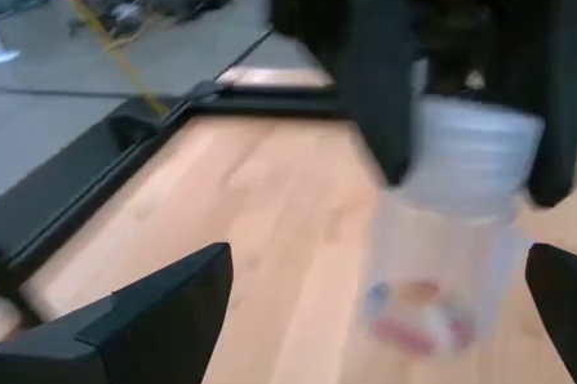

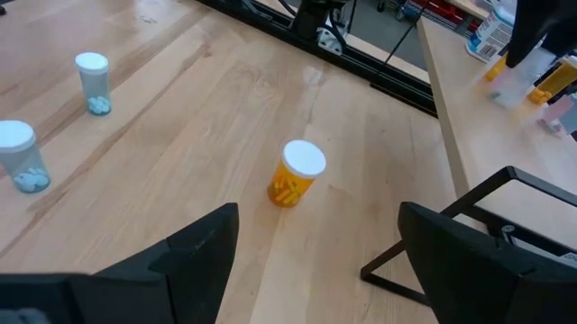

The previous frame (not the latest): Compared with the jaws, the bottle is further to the right in the image.
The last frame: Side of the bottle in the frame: left.
